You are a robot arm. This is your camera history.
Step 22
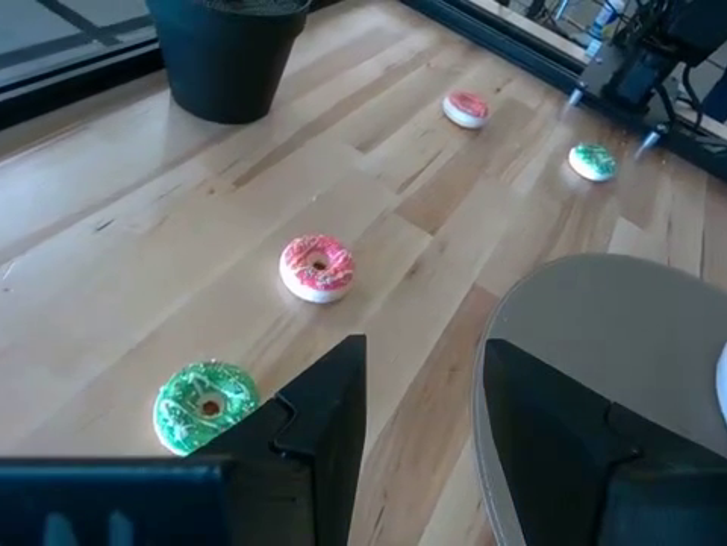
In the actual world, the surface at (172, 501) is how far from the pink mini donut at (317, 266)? 27.6 centimetres.
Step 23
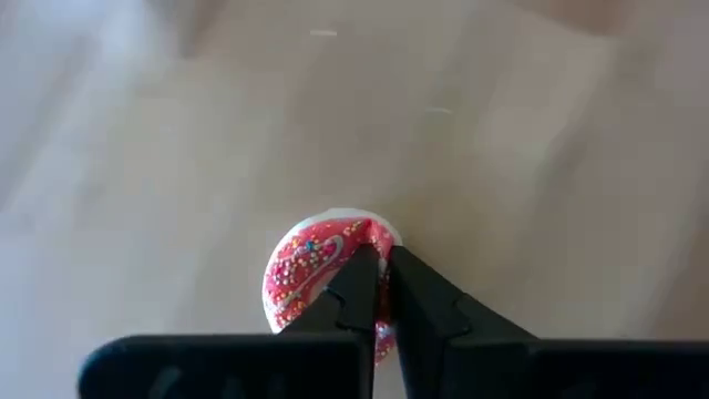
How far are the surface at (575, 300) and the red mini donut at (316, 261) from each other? 7.3 centimetres.
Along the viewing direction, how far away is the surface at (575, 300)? 9.9 centimetres.
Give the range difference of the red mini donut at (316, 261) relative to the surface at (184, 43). -2.8 centimetres.
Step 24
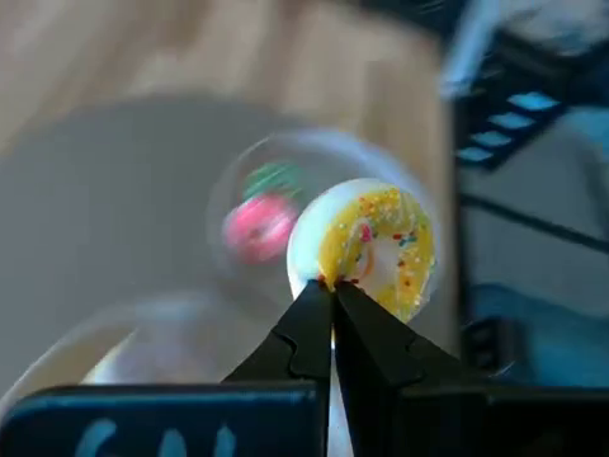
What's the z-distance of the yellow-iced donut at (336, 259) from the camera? 11.5 centimetres.
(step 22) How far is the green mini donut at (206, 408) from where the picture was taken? 23.8 centimetres.
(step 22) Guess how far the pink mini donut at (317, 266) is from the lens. 31.0 centimetres.
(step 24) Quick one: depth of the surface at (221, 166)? 33.0 centimetres.
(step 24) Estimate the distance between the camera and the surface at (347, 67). 43.9 centimetres.
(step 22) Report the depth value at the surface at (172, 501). 3.5 centimetres.
